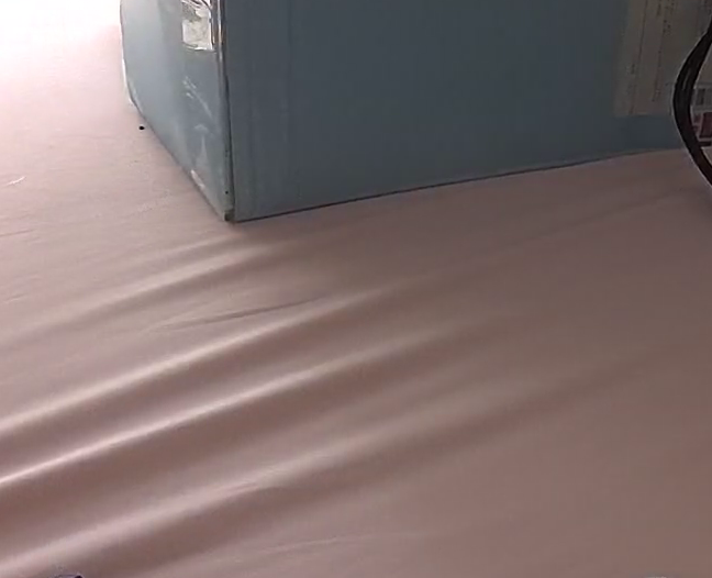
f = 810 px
[request] Which of the point at x=541, y=103 and the point at x=24, y=423 is at the front, depth-wise?
[reply] point at x=24, y=423
[request] I'm trying to tell which is farther from the camera, the point at x=445, y=493 or the point at x=57, y=197.
[reply] point at x=57, y=197
[request] Please tell me the depth of the point at x=647, y=534 as seen from the camera. (Unit: cm)
[reply] 16.8
[request] between the point at x=68, y=179 and the point at x=544, y=246 which is further from camera
[reply] point at x=68, y=179
[request] How distant is the point at x=544, y=246 from the point at x=541, y=103 (cm)?
[reply] 7.7
[request] What's the length of the vector from the point at x=24, y=423 to the point at x=445, y=493 (cm)?
[reply] 10.8
